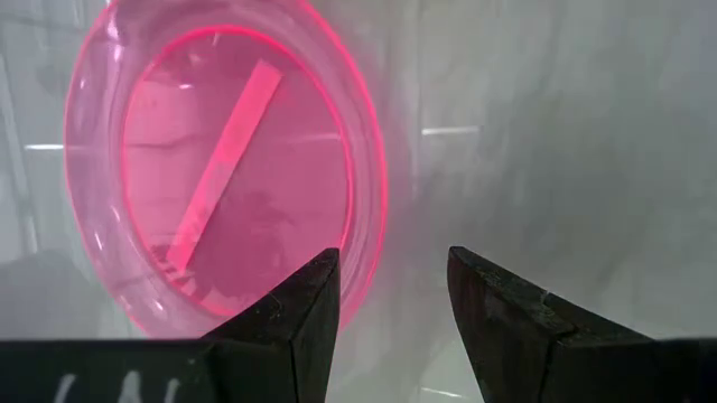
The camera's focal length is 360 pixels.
**How far is the spot at pixel (257, 273) from me, looking through this camera in millimetres?**
161 mm

**Which is closest to the camera between the spot at pixel (532, 41) and the spot at pixel (393, 207)?**
The spot at pixel (532, 41)

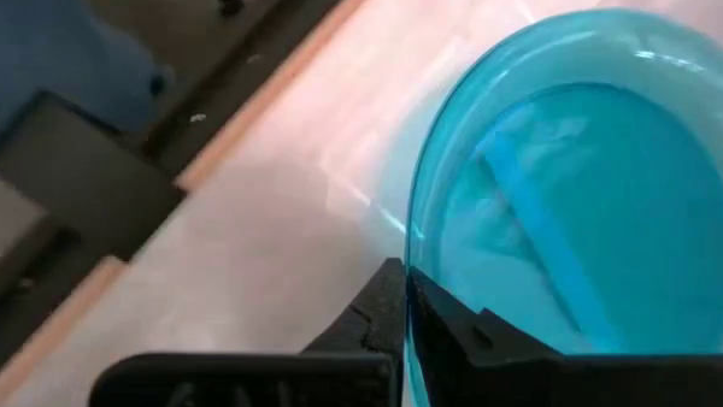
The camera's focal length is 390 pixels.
**How far is the spot at pixel (93, 299) from me, looking through this camera in millimetres?**
104 mm

**Which is closest to the camera between the spot at pixel (369, 300) and the spot at pixel (622, 304)?**
The spot at pixel (369, 300)

